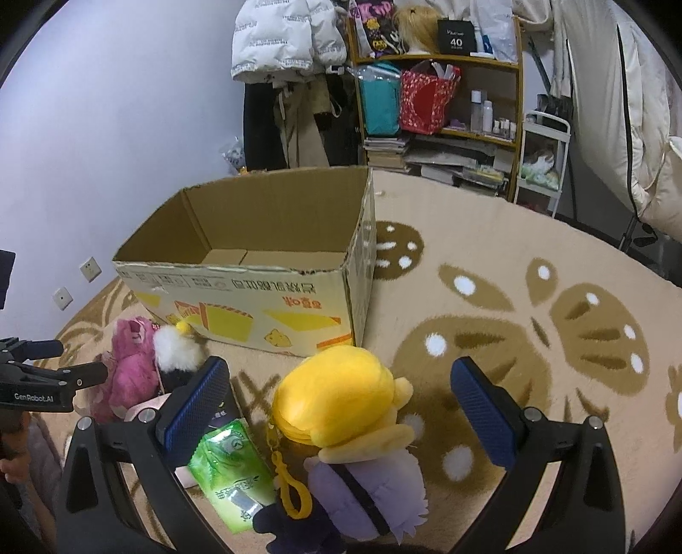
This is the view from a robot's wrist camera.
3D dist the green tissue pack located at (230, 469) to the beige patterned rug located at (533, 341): 26.7 centimetres
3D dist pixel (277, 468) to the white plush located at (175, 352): 13.9 centimetres
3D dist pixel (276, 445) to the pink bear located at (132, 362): 15.5 centimetres
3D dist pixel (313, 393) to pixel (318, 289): 6.2 centimetres
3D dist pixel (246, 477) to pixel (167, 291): 15.9 centimetres
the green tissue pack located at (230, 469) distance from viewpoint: 12.3 centimetres
